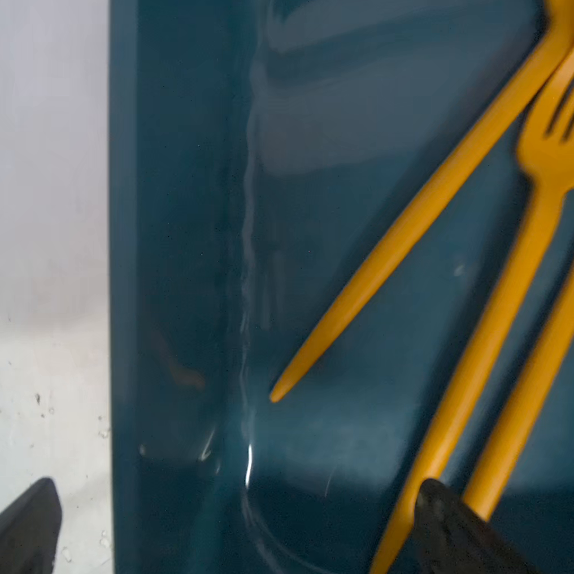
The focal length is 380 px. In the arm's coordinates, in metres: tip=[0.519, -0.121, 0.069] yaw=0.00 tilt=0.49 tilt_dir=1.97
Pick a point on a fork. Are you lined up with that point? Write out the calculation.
Fork: at (568, 133)
Going straight down, the gripper lands at: (259, 440)
Error right in the picture: about 0.088 m
Error up in the picture: about 0.090 m
Picture right, in the arm's axes = (cos(yaw), sin(yaw)) = (cos(0.00), sin(0.00)) = (1.000, 0.000)
Picture up, in the arm's axes = (-sin(yaw), cos(yaw)) = (0.000, 1.000)
Move = error right * picture right + error up * picture up = 0.088 * (1.000, 0.000) + 0.090 * (0.000, 1.000) = (0.088, 0.090) m
Goal = tip + move = (0.519, -0.121) + (0.088, 0.090) = (0.607, -0.031) m
Distance to move = sqrt(0.088^2 + 0.090^2) = 0.126 m
Lined up (within 0.02 m)? 0.126 >= 0.02, so no
